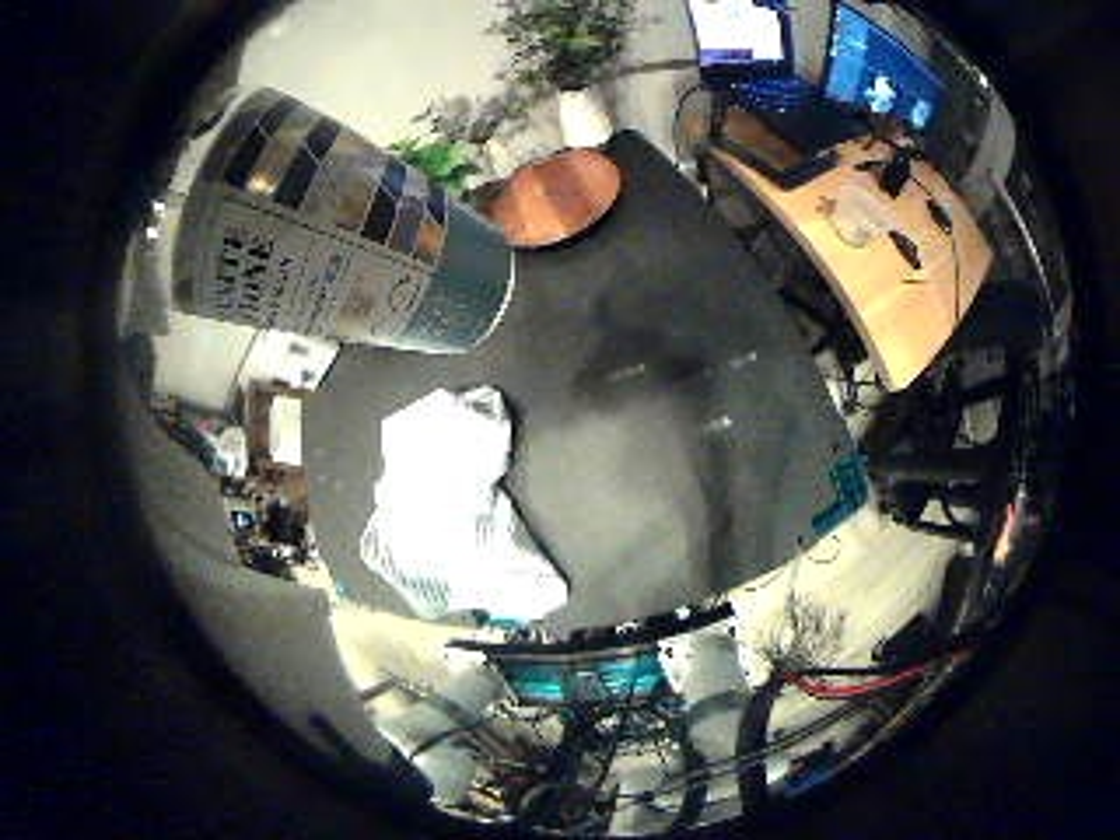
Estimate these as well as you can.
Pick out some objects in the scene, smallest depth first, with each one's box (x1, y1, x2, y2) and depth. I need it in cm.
- green potted plant: [388, 136, 480, 196]; 32.2 cm
- white plant pot: [483, 136, 518, 178]; 44.7 cm

